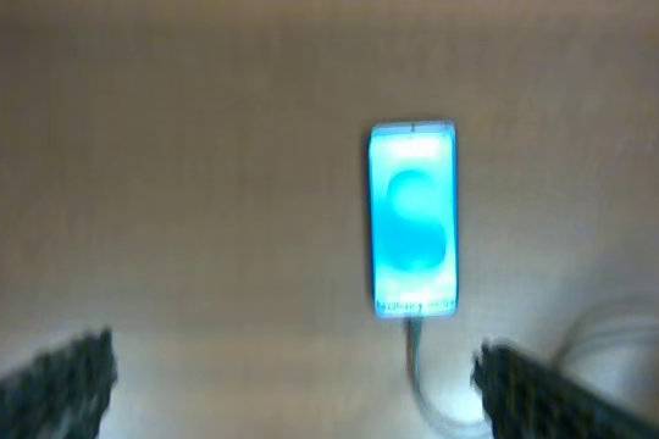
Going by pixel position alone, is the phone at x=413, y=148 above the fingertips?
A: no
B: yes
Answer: B
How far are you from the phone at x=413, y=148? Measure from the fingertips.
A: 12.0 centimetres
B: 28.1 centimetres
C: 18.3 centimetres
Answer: B
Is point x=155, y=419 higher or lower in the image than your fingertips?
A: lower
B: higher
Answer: A
